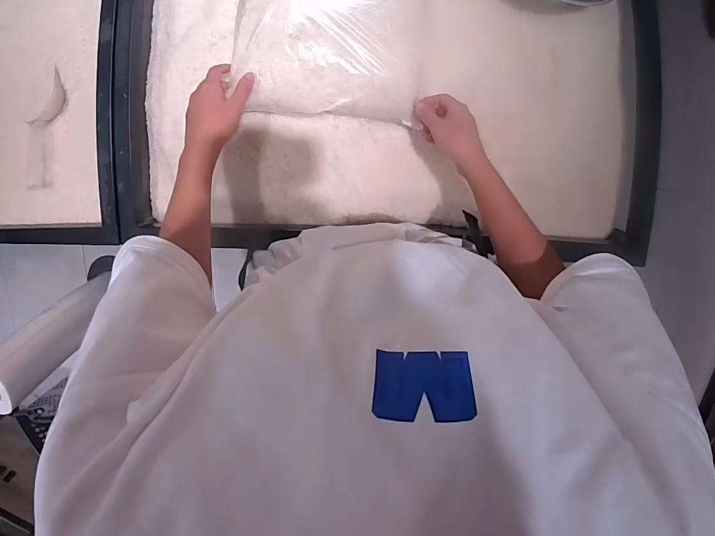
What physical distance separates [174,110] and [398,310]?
45.9cm

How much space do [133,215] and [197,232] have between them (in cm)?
21.4

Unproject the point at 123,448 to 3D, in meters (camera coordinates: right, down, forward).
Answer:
(-0.105, 0.082, 0.157)

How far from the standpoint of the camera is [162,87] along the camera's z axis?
0.520m

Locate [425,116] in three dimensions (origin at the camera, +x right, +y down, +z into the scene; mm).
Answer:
(87, -191, 506)

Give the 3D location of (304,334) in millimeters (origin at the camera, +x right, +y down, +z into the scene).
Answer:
(-30, 38, 235)

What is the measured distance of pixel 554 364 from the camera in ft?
0.745

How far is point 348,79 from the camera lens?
487mm

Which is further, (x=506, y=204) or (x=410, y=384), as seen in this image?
(x=506, y=204)

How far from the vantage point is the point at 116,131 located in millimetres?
502

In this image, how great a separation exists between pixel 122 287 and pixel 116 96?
39.0cm

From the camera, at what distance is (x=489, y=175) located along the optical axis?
1.484ft

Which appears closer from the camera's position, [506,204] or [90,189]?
[506,204]

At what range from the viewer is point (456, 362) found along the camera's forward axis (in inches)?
8.78

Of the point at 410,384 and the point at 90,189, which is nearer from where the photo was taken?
the point at 410,384

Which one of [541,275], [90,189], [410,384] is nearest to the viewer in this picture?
[410,384]

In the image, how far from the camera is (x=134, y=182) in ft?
1.756

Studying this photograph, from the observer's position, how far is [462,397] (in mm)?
204

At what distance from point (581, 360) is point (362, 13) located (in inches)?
17.42

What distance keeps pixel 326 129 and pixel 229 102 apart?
0.466 ft

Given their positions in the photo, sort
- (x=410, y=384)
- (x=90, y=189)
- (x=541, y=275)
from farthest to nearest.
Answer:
(x=90, y=189) → (x=541, y=275) → (x=410, y=384)

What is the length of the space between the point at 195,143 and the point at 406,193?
30.6cm

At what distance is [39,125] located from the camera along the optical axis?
0.526m
